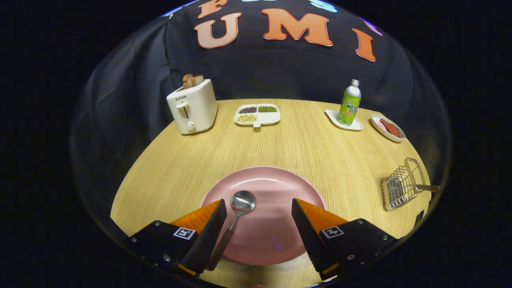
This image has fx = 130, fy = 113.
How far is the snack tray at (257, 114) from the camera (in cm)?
47.5
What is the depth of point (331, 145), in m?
0.340
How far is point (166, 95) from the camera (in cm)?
64.3
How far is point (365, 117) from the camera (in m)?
0.474
